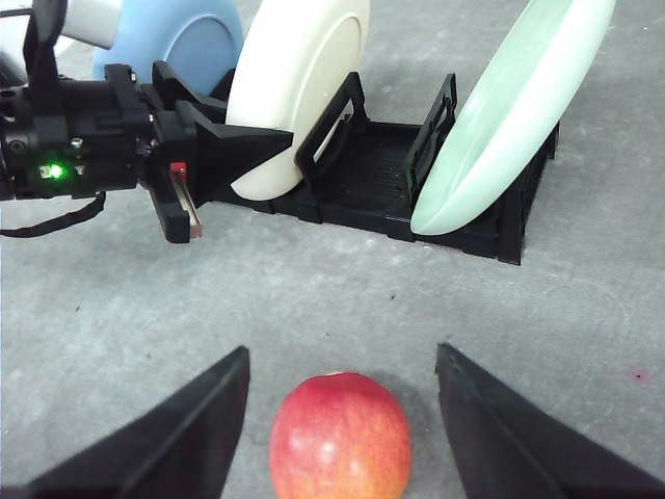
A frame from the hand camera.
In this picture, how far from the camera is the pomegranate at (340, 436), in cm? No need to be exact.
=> 23
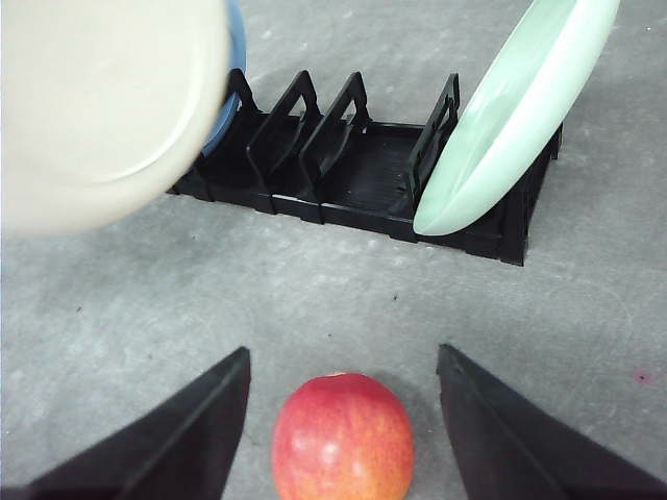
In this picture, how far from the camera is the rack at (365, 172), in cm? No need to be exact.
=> 42
